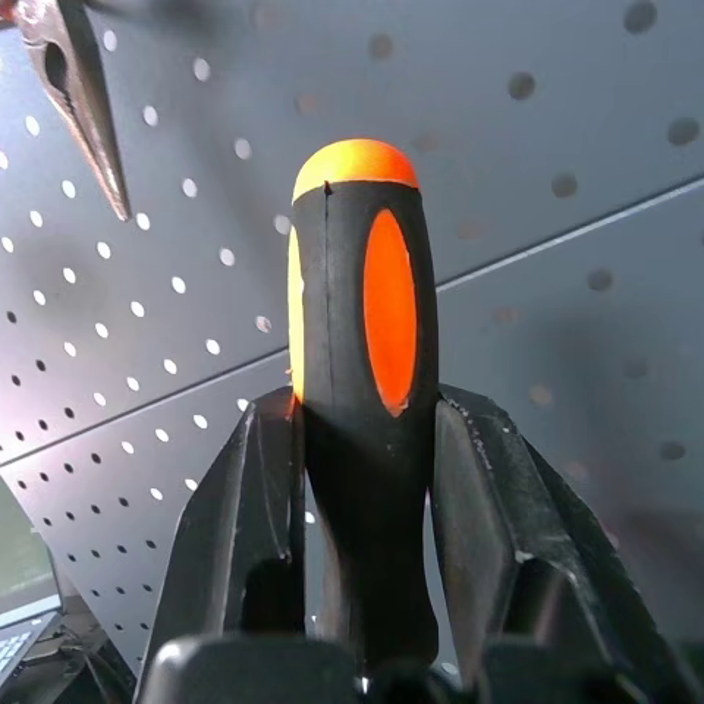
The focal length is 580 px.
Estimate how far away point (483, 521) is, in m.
0.070
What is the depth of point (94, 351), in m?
0.252
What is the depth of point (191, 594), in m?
0.063
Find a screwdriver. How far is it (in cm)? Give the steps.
Location: (361, 398)
Edges: (359, 139), (370, 669)
Apparent size = sqrt((370 - 359)**2 + (669 - 139)**2) = 530 px
Physical size ~ 8.3 cm
Depth = focal length * physical size / apparent size = 580 * 8.3 / 530 = 9.1 cm
